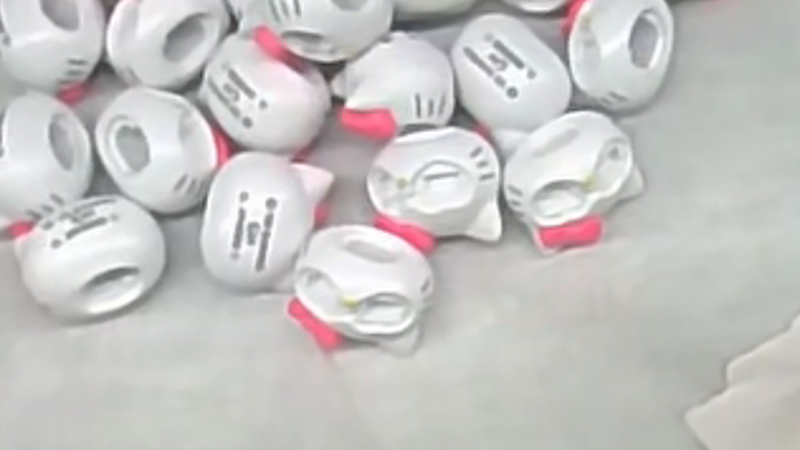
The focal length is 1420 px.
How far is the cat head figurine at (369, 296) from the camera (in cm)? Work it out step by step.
Opposite edges: (291, 287), (434, 287)
Physical span ≈ 2.7 cm
Apparent span = 434 - 291 = 143 px
Depth = focal length · physical span / apparent span = 1420 · 2.7 / 143 = 26.8 cm
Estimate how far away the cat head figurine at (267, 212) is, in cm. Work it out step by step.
Opposite edges: (282, 155), (233, 288)
Physical span ≈ 2.7 cm
Apparent span = √((282 - 233)² + (288 - 155)²) = 142 px
Depth = focal length · physical span / apparent span = 1420 · 2.7 / 142 = 27.0 cm
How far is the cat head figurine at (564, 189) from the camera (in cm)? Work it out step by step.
Opposite edges: (519, 219), (629, 136)
Physical span ≈ 2.6 cm
Apparent span = √((629 - 519)² + (219 - 136)²) = 138 px
Depth = focal length · physical span / apparent span = 1420 · 2.6 / 138 = 26.8 cm
